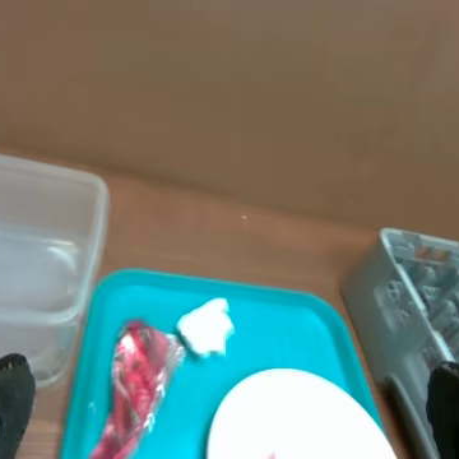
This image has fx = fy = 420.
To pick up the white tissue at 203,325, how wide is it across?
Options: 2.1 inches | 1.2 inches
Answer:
2.1 inches
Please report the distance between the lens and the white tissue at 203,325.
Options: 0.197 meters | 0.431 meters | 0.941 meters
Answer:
0.431 meters
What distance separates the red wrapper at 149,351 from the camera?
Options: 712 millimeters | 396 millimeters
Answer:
396 millimeters
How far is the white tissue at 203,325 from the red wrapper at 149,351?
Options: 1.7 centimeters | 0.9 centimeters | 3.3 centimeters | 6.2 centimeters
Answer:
6.2 centimeters
